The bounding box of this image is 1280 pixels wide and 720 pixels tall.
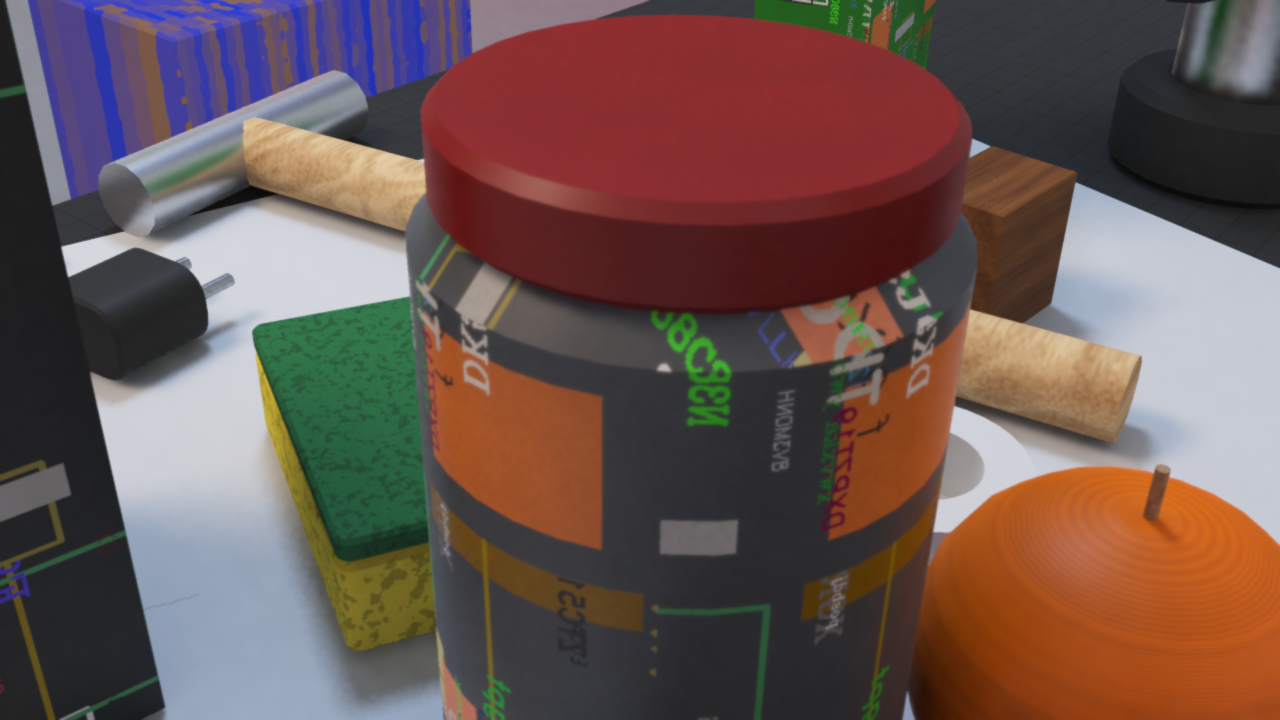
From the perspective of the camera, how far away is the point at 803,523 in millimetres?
179

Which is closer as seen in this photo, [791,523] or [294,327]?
[791,523]

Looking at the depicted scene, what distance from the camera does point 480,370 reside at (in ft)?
0.580

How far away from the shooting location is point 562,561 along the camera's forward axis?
0.604 ft

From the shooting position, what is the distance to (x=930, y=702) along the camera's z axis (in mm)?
240

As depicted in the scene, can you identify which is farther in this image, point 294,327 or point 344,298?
point 344,298

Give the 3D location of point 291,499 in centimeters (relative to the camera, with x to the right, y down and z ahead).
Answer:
(-8.8, 3.5, 34.4)

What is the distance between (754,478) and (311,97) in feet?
1.277

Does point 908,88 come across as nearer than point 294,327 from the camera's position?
Yes

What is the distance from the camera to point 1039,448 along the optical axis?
36.9 cm

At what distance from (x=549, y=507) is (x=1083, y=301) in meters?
0.306

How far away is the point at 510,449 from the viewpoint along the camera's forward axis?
0.179 metres

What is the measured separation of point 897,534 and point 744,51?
2.95 inches

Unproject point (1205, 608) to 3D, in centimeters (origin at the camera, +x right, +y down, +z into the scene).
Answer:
(9.1, 4.0, 21.8)

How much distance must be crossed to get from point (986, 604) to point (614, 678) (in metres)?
0.073

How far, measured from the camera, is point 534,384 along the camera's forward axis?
6.75 inches

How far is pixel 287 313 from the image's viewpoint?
1.395 feet
